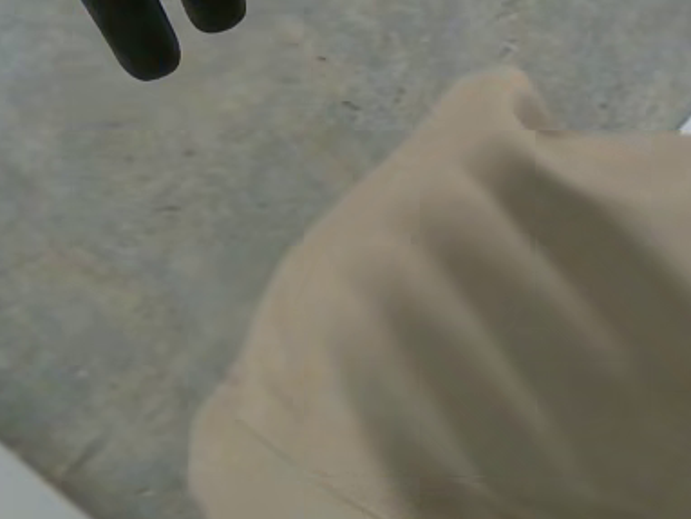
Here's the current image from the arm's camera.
pixel [407, 440] camera distance (mm): 199
distance from camera to the tan cloth near [565, 396] (mm): 177
pixel [494, 91] camera distance (mm): 258
additional distance pixel [109, 357] beyond pixel [512, 123] (mm): 230
pixel [104, 304] distance from lens (mm): 452
foreground pick, pixel [64, 384] vs pixel [538, 293]: pixel [538, 293]
